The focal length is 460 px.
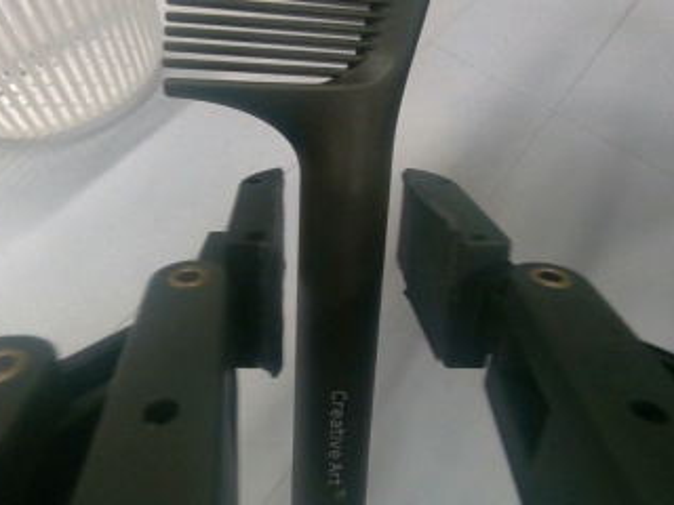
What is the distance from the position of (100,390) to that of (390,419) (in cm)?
14.0

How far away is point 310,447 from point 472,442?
0.348 ft

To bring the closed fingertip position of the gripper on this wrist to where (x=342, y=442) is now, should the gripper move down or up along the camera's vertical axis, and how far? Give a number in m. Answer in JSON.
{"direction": "down", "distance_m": 0.048}

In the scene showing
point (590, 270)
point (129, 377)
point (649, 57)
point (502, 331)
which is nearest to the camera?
point (129, 377)

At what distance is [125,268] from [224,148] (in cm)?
8.3

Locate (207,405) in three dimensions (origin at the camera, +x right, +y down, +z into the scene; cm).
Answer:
(-1.6, 1.8, 5.4)

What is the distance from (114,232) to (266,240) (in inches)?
6.08

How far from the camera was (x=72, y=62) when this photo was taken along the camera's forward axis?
204 millimetres

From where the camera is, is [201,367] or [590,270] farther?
[590,270]

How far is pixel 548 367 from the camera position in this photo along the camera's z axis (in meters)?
0.07

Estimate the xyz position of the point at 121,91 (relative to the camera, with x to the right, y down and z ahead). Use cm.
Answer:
(-11.5, -8.6, 23.7)

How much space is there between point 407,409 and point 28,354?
0.507 feet

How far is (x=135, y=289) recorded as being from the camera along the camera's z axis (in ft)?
0.66

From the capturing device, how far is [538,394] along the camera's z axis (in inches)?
2.64

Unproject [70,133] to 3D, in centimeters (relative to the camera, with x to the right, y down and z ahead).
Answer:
(-14.3, -6.4, 23.7)

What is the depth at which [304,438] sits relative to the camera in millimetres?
105

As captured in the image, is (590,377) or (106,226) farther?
(106,226)

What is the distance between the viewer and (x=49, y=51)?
19.3 cm

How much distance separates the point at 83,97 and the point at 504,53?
26.0 cm

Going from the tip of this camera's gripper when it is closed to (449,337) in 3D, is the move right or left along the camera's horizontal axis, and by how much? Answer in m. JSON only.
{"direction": "right", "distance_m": 0.023}

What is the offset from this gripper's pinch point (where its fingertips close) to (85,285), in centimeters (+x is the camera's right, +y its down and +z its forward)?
(-11.2, 1.9, 9.0)

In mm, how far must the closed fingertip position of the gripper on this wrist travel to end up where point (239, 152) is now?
154

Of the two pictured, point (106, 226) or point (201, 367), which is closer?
point (201, 367)

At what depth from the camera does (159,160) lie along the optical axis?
23.5 cm

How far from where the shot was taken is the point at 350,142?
9.4 centimetres

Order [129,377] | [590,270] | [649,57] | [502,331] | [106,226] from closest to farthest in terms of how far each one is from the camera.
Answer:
[129,377]
[502,331]
[106,226]
[590,270]
[649,57]

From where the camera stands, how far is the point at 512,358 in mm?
76
